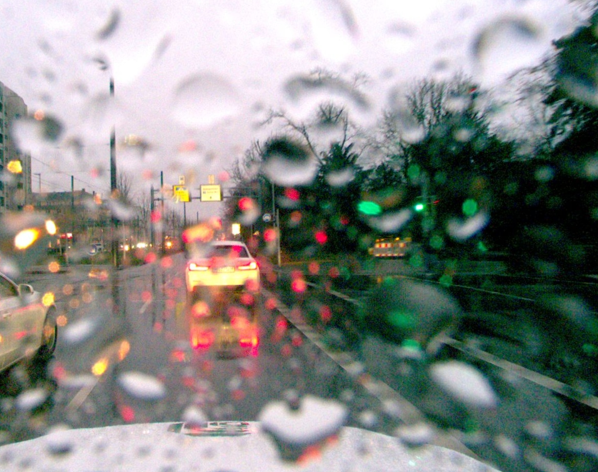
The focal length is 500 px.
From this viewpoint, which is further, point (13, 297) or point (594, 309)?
point (594, 309)

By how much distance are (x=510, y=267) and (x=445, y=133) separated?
35885 mm

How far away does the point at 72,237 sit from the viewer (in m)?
24.4

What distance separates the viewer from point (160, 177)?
160 ft

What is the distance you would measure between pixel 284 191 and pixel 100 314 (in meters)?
20.4

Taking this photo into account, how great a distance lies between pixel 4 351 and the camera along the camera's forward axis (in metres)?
4.64

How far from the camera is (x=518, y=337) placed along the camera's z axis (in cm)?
760

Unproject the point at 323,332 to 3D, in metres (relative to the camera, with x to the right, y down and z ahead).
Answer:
(0.30, 1.47, 7.95)

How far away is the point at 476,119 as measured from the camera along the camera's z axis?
189ft

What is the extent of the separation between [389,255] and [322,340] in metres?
30.3

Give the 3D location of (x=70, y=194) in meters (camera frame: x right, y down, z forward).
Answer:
(-14.01, -2.49, 28.39)

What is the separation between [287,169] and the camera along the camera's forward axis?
1678 inches

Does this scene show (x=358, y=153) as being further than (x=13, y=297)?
Yes

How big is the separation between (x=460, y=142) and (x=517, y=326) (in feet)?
172

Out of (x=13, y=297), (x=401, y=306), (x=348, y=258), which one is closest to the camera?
(x=13, y=297)

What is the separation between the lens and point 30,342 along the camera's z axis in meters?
5.42

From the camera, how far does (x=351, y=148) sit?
47832 millimetres

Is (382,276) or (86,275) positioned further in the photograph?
(382,276)

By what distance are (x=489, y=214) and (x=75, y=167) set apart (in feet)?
162

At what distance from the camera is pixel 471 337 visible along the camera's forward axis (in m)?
7.84

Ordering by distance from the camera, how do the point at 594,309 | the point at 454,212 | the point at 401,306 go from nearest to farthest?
1. the point at 594,309
2. the point at 401,306
3. the point at 454,212

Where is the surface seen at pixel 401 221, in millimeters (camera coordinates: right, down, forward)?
(6637, -995, 36491)

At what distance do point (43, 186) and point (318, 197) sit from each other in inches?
883
